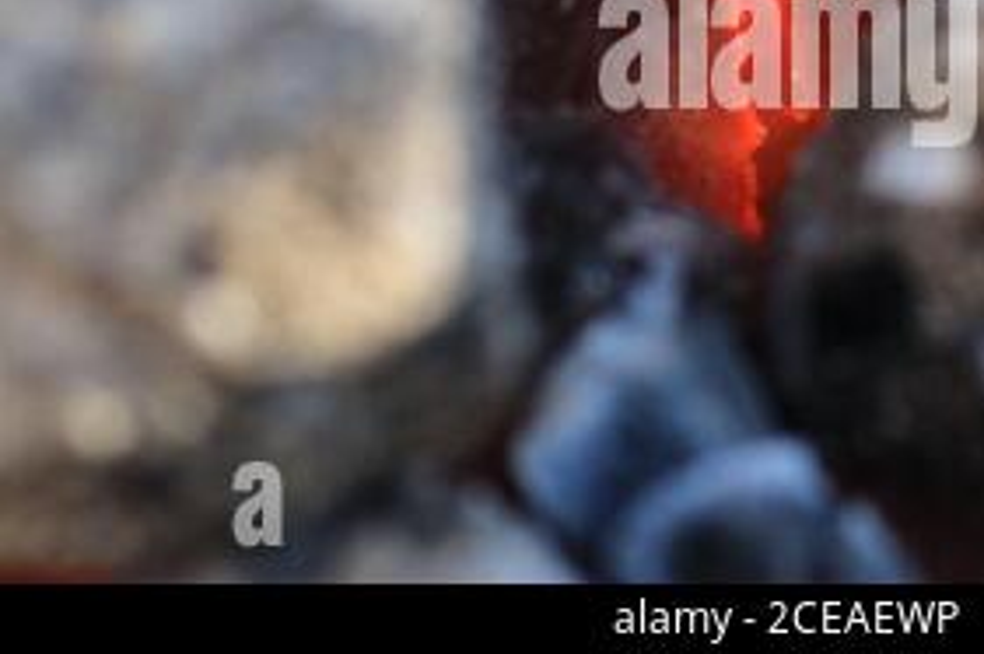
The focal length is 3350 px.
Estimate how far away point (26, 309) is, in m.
0.239
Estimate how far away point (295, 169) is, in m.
0.239
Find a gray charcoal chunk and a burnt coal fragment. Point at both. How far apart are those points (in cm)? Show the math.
Gray charcoal chunk: pixel (407, 543), depth ≈ 25.7 cm
Burnt coal fragment: pixel (663, 396), depth ≈ 26.8 cm
Difference in the image plane ≈ 2.2 cm
Depth difference = 26.8 − 25.7 = 1.1 cm
Total distance = √(difference in the image plane² + depth difference²) = √(2.2² + 1.1²) = 2.5 cm
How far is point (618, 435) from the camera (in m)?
0.267
